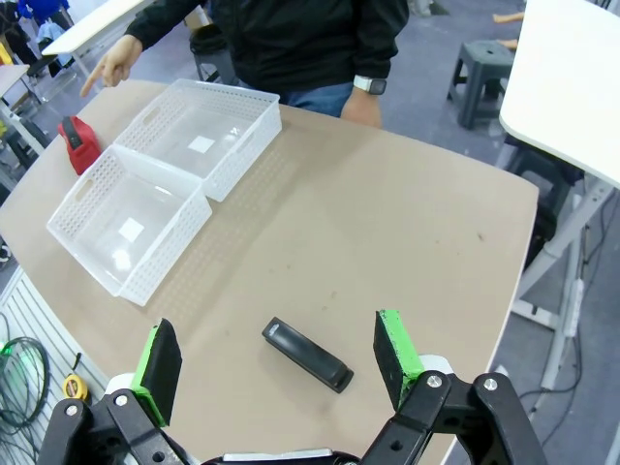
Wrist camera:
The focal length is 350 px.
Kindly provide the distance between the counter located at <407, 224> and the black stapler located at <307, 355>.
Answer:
roughly 0.24 meters
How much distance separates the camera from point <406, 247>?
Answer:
0.48 meters, roughly.
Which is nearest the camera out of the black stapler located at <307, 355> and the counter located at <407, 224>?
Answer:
Going with the black stapler.
